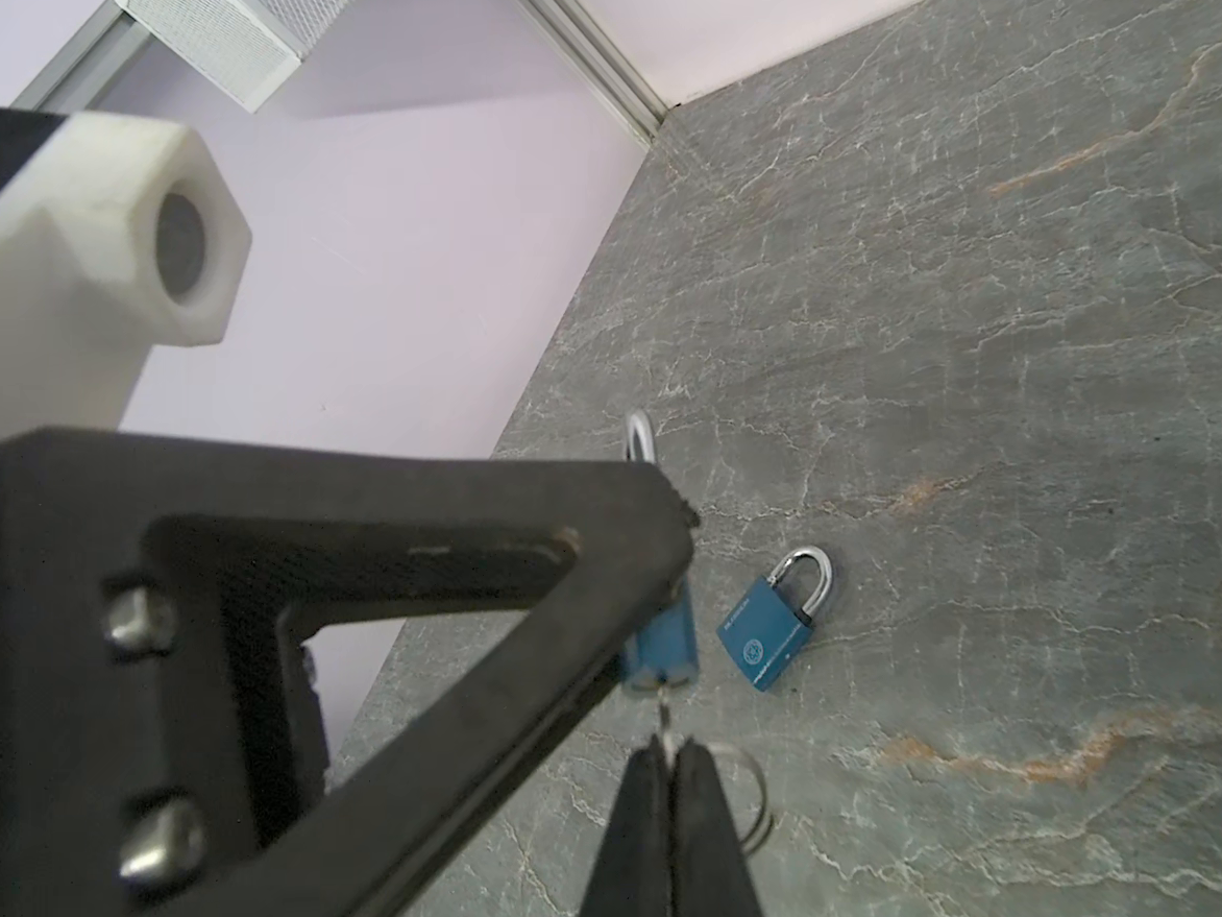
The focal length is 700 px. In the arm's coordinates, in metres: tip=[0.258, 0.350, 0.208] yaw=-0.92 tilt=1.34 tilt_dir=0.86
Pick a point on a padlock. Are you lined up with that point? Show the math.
Padlock: at (768, 629)
Where the gripper would land if it went straight down: (657, 788)
Offset right in the image: about -0.095 m, after correcting for the viewing angle (in raw pixels, the point is right of the landing spot)
Offset up in the image: about 0.123 m
Image right, in the arm's axes = (cos(yaw), sin(yaw)) = (cos(-0.92), sin(-0.92)) = (0.606, -0.796)
Image up, in the arm's axes = (-sin(yaw), cos(yaw)) = (0.796, 0.606)
Move = offset right * image right + offset up * image up = -0.095 * (0.606, -0.796) + 0.123 * (0.796, 0.606) = (0.040, 0.150) m
Target = tip + move = (0.258, 0.350) + (0.040, 0.150) = (0.298, 0.500) m
Length of the move = sqrt(0.040^2 + 0.150^2) = 0.155 m
Lined up (within 0.02 m)? 0.155 >= 0.02, so no
